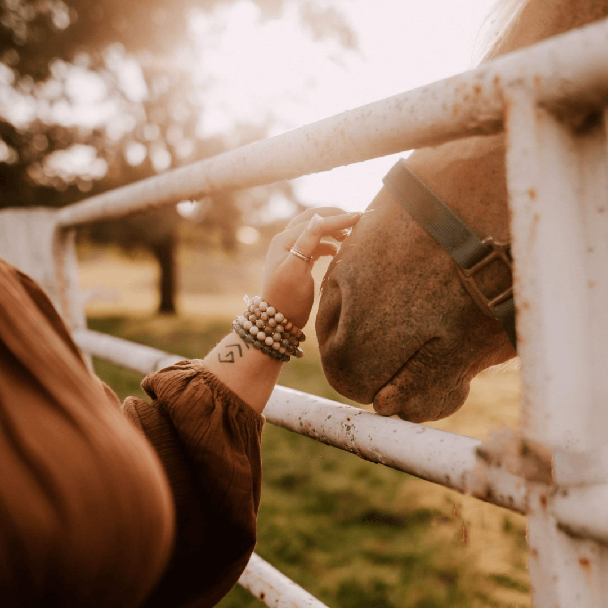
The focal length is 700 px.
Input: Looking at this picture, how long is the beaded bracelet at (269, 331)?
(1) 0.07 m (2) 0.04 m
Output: (1)
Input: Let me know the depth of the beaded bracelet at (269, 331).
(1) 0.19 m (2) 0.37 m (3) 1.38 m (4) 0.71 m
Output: (4)
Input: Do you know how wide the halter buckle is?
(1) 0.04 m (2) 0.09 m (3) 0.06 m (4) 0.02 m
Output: (3)
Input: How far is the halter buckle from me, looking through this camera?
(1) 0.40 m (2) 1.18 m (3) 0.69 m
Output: (3)
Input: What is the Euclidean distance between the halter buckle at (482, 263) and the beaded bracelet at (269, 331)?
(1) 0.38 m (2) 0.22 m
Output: (2)
